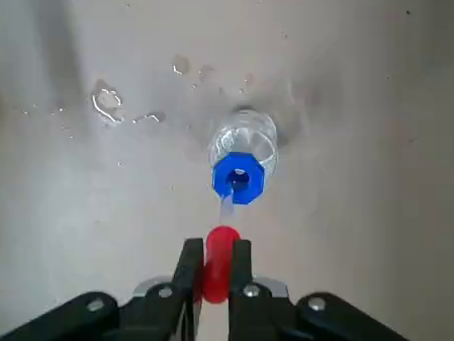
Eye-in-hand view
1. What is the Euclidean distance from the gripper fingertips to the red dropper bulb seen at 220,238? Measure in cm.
Around 0.8 centimetres.
